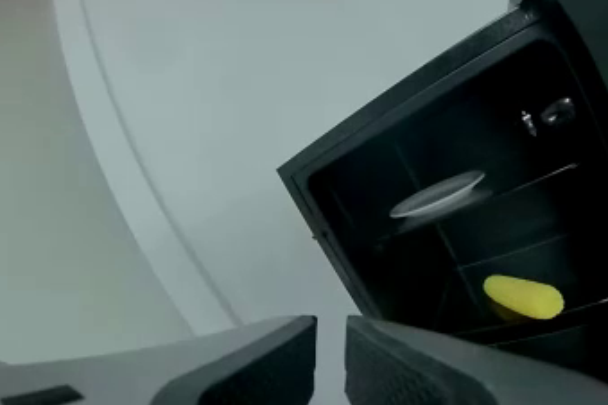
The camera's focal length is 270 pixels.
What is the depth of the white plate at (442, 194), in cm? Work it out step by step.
Real span ≈ 16.1 cm
Edge pixels: (393, 216), (483, 177)
Span in pixels = √((483 − 393)² + (216 − 177)²) = 98 px
Distance = focal length × real span / span in pixels = 270 × 16.1 / 98 = 44.4 cm
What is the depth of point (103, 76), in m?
0.603
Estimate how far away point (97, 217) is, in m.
0.592
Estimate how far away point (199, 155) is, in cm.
69.5
